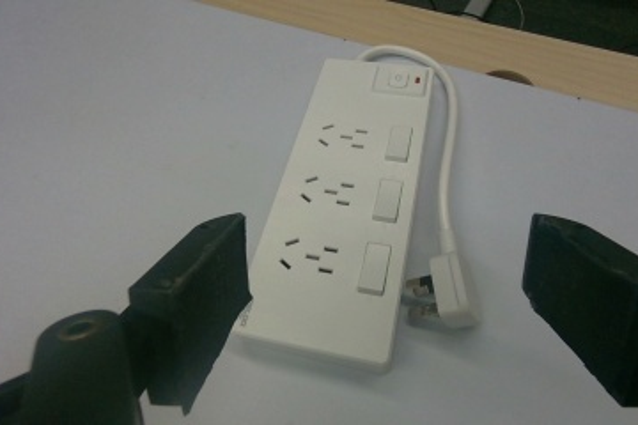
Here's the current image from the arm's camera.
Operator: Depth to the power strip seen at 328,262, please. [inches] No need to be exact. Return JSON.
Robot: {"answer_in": 8}
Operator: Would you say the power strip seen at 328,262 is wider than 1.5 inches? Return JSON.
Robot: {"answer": true}
